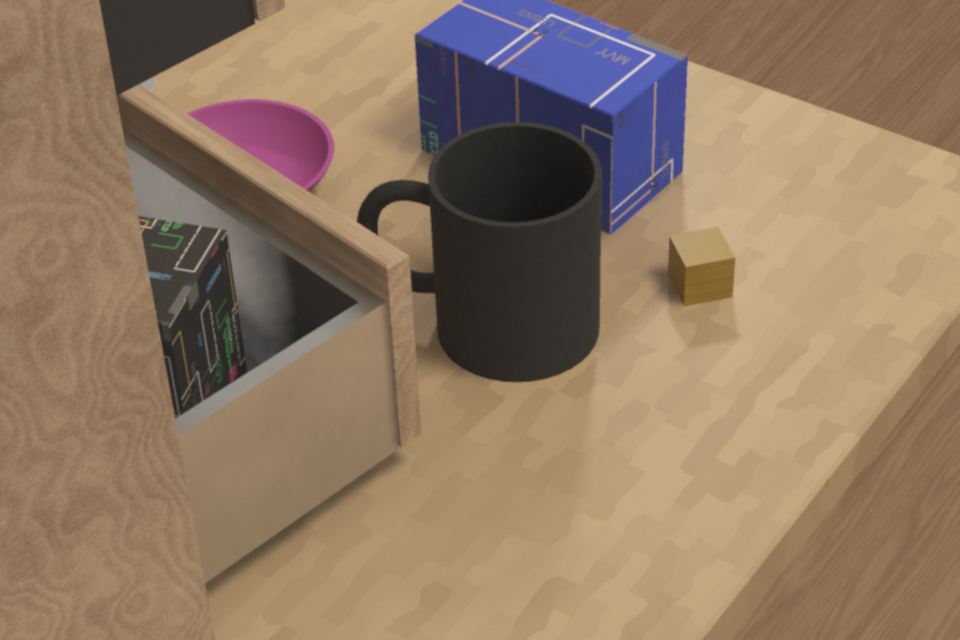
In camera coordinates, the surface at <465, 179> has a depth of 92.4 centimeters.
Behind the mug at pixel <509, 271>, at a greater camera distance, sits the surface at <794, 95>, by 182.5 centimeters.
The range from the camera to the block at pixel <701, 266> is 94.1 centimeters.
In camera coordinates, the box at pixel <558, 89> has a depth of 96.7 centimeters.
